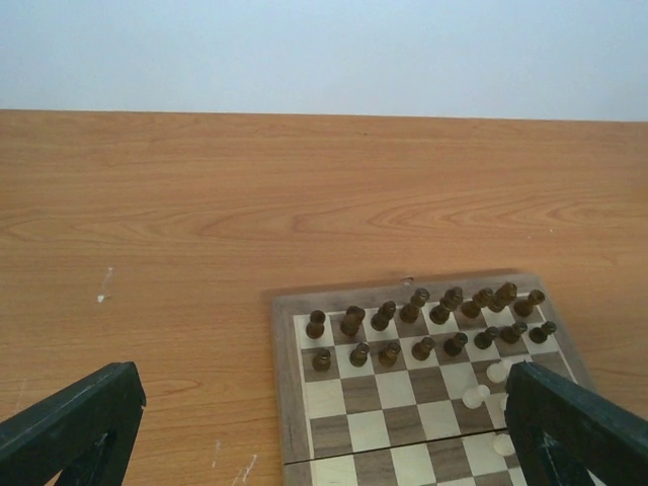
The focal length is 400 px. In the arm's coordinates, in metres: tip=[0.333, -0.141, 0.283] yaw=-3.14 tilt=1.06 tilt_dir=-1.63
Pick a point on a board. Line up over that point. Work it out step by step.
Board: pixel (370, 424)
Spot straight below the gripper: (282, 484)
Error right in the picture: about 0.067 m
Error up in the picture: about 0.042 m
Picture right, in the arm's axes = (cos(yaw), sin(yaw)) = (cos(-3.14), sin(-3.14)) = (-1.000, -0.002)
Picture up, in the arm's axes = (-sin(yaw), cos(yaw)) = (0.002, -1.000)
Move = error right * picture right + error up * picture up = 0.067 * (-1.000, -0.002) + 0.042 * (0.002, -1.000) = (-0.067, -0.042) m
New position = tip + move = (0.333, -0.141) + (-0.067, -0.042) = (0.266, -0.183) m
Length of the move = sqrt((-0.067)^2 + (-0.042)^2) = 0.079 m
Lined up to begin with (within 0.02 m)? 0.079 >= 0.02, so no
